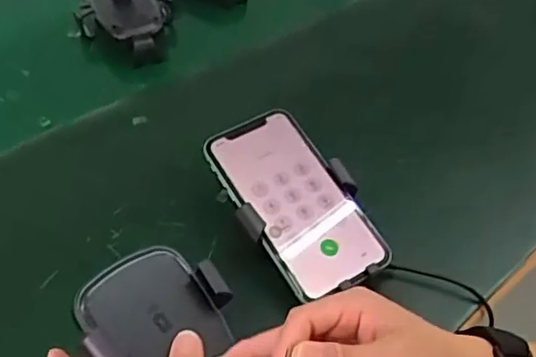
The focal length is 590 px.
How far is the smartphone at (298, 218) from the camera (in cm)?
43.3
